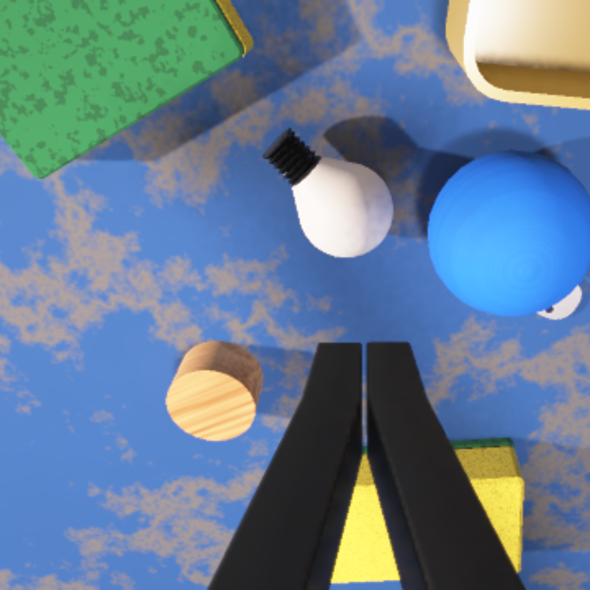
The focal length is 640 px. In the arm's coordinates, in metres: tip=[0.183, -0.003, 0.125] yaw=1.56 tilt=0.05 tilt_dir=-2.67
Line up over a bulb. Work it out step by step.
Bulb: pixel (333, 197)
Spot straight below the gripper: (370, 171)
Offset right in the image ≈ -0.014 m
Offset up in the image ≈ -0.005 m
Image right, in the arm's axes = (cos(yaw), sin(yaw)) = (cos(1.56), sin(1.56)) = (0.011, 1.000)
Image up, in the arm's axes = (-sin(yaw), cos(yaw)) = (-1.000, 0.011)
Move = offset right × image right + offset up × image up = -0.014 × (0.011, 1.000) + (-0.005) × (-1.000, 0.011) = (0.005, -0.014) m
New position = tip + move = (0.183, -0.003) + (0.005, -0.014) = (0.188, -0.017) m
Length of the move = √(0.005² + (-0.014)²) = 0.015 m
Lined up to begin with (within 0.02 m)? 0.015 < 0.02, so yes
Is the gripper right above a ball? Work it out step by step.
Ball: pixel (512, 233)
Spot straight below the gripper: (370, 171)
Offset right in the image ≈ 0.049 m
Offset up in the image ≈ -0.008 m
Image right, in the arm's axes = (cos(yaw), sin(yaw)) = (cos(1.56), sin(1.56)) = (0.011, 1.000)
Image up, in the arm's axes = (-sin(yaw), cos(yaw)) = (-1.000, 0.011)
Move = offset right × image right + offset up × image up = 0.049 × (0.011, 1.000) + (-0.008) × (-1.000, 0.011) = (0.009, 0.049) m
New position = tip + move = (0.183, -0.003) + (0.009, 0.049) = (0.192, 0.046) m
Length of the move = √(0.009² + 0.049²) = 0.050 m
Lined up (within 0.02 m)? 0.050 ≥ 0.02, so no
